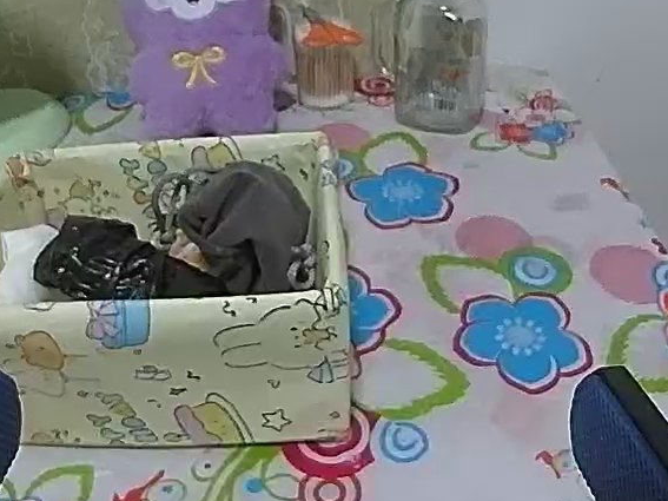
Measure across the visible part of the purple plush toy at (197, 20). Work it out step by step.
True size: about 12.7 cm
Endpoints: (128, 28), (268, 13)
Apparent size = sqrt((268 - 128)^2 + (28 - 13)^2) = 141 px
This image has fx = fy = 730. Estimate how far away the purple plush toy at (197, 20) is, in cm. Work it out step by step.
Distance = focal length * true size / apparent size = 730 * 12.7 / 141 = 65.8 cm
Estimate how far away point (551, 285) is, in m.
0.435
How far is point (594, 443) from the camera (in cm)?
10.4
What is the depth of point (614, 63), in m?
0.734
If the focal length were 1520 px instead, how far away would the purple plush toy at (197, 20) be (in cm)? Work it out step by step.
Distance = focal length * true size / apparent size = 1520 * 12.7 / 141 = 136.9 cm
